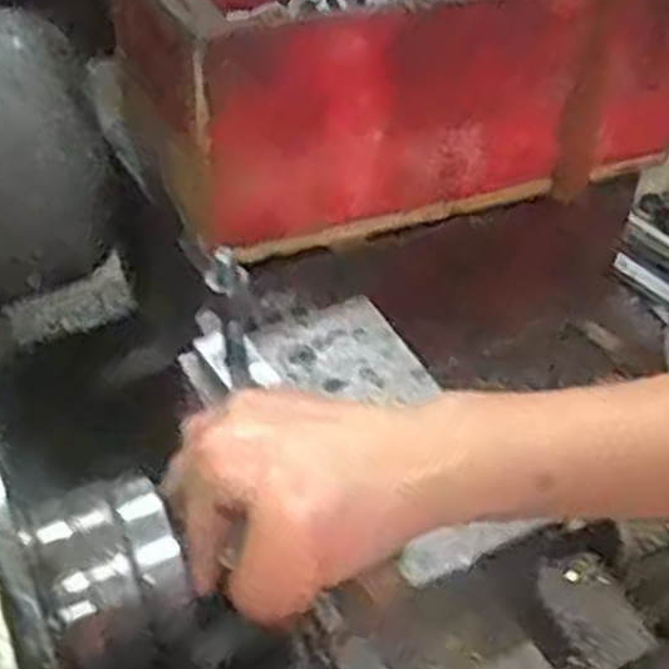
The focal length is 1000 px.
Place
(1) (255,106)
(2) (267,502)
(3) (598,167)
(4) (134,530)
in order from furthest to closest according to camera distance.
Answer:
(3) (598,167)
(1) (255,106)
(4) (134,530)
(2) (267,502)

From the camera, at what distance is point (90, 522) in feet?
1.286

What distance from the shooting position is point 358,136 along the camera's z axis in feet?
1.965

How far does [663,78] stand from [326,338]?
1.042 ft

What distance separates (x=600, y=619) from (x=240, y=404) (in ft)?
0.730

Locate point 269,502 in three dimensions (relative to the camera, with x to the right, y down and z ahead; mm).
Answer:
(-23, 59, 359)

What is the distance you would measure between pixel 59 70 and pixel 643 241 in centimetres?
54.0

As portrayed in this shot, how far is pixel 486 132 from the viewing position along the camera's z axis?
0.652 m

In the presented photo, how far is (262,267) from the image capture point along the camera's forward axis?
64.7 centimetres

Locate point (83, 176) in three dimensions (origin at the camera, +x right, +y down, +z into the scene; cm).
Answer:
(-16.0, -10.1, 63.5)

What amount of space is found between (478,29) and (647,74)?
14.9cm

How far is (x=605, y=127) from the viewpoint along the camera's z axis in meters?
0.687

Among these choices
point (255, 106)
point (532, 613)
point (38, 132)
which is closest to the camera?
point (532, 613)

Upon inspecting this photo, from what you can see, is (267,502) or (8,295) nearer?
(267,502)

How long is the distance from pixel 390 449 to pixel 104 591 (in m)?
0.120

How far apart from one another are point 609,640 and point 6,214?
1.423ft

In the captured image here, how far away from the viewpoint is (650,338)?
86.0 cm

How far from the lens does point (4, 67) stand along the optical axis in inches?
23.94

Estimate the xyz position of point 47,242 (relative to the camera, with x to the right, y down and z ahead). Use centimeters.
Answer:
(-18.5, -6.0, 64.6)

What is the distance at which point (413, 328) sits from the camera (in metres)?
0.828

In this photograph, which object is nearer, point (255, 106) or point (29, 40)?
point (255, 106)

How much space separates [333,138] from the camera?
1.938 ft

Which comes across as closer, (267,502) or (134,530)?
(267,502)
